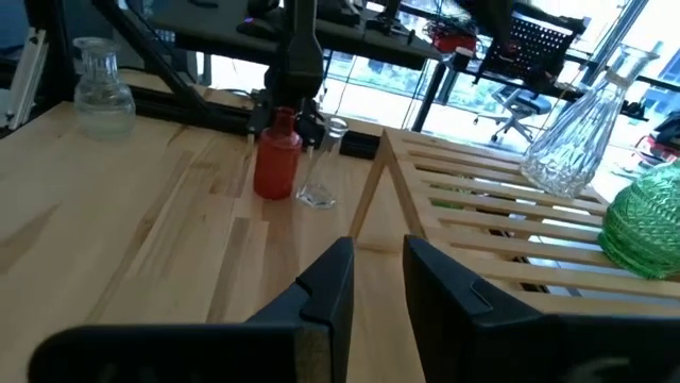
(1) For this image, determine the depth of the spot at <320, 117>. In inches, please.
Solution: approx. 26.7 in
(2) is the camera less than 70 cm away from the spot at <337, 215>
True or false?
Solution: true
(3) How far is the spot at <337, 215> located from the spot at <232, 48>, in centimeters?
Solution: approx. 65.0 cm
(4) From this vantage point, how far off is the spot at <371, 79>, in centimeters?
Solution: approx. 343.7 cm
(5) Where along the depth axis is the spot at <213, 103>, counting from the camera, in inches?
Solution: approx. 25.9 in
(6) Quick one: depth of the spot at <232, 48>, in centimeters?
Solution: approx. 91.4 cm
